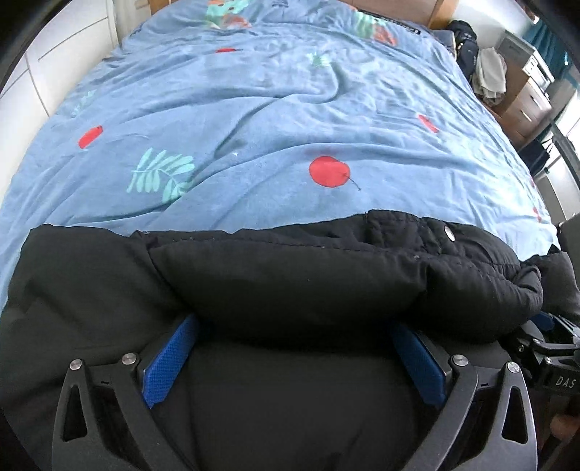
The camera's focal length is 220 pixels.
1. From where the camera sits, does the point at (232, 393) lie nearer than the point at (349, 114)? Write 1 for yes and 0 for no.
1
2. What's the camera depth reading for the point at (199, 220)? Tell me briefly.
Looks like 165 millimeters.
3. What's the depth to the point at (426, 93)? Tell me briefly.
Maybe 338 millimeters.
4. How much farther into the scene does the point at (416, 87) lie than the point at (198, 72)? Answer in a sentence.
The point at (416, 87) is 81 millimeters farther back.
